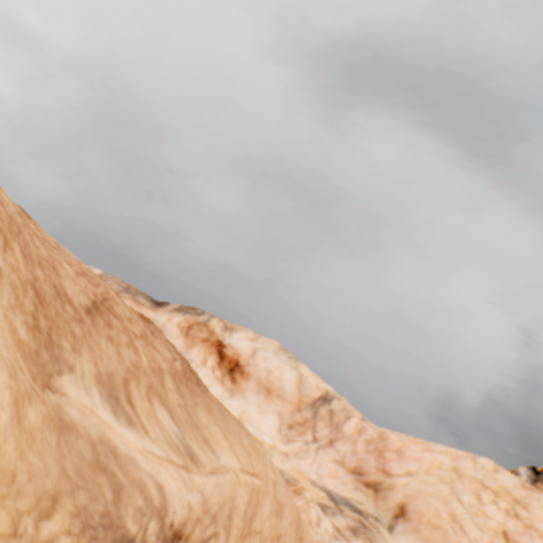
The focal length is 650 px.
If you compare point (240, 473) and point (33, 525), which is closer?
point (33, 525)

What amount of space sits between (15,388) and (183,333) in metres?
29.0

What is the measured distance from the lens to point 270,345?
33727mm

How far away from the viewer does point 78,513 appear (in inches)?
181

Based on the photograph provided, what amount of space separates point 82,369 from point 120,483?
1224 millimetres

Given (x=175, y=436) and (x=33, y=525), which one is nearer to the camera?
(x=33, y=525)

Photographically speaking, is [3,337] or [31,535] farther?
[3,337]

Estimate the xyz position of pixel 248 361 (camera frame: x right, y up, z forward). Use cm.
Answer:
(-140, -424, 3203)

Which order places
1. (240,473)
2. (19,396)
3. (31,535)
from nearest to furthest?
1. (31,535)
2. (19,396)
3. (240,473)

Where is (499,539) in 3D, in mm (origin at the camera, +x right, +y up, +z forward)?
(7483, -9052, 24844)

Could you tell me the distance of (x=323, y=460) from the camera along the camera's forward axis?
1153 inches

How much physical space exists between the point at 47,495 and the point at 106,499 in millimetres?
559

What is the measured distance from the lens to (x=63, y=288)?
6.21 metres

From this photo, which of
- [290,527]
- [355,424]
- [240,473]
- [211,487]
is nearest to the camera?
[211,487]

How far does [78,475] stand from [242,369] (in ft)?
89.4

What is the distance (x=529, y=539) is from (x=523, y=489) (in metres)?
4.54

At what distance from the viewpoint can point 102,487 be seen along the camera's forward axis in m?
4.91

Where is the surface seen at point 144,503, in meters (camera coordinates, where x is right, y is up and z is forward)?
(-1.05, -1.82, 5.26)

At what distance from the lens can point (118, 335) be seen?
6.92m

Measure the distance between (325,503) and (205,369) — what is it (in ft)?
31.4

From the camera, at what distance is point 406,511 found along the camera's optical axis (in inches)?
1037

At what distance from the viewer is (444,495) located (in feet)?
87.4

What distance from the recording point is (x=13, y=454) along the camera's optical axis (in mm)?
4308
